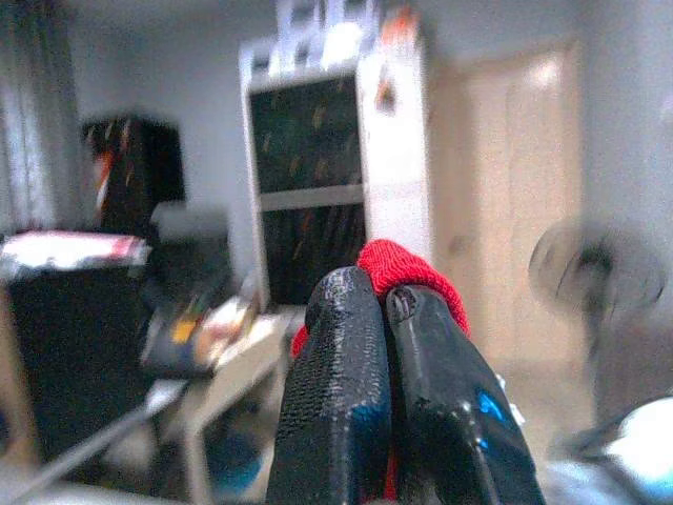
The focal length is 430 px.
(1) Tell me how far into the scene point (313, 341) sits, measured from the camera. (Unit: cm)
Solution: 6.9 centimeters
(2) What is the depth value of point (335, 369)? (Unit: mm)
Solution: 60 millimeters
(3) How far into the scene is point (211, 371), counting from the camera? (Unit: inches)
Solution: 41.2 inches
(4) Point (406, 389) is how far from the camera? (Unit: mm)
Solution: 63 millimeters
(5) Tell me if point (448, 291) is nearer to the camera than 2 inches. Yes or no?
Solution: no
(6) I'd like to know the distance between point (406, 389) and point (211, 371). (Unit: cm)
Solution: 106.5 centimeters
